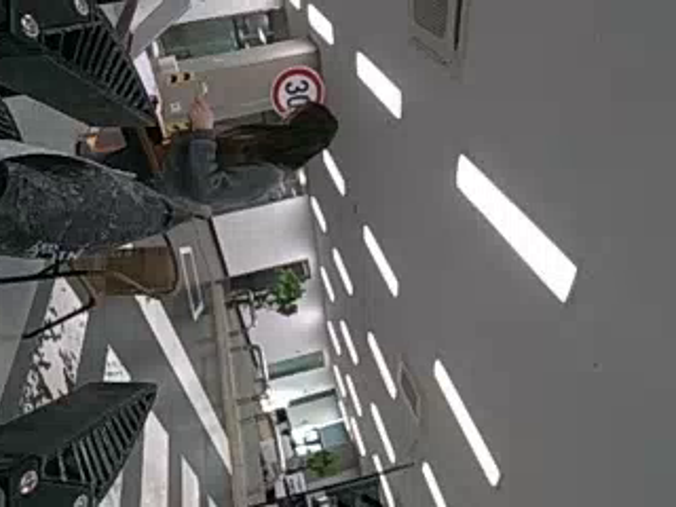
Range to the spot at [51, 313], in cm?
approx. 243.5 cm
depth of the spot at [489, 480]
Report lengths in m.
approx. 4.136 m
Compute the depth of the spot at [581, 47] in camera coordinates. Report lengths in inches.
approx. 82.6 in
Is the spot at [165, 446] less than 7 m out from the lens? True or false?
true
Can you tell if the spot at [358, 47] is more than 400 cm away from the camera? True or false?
true
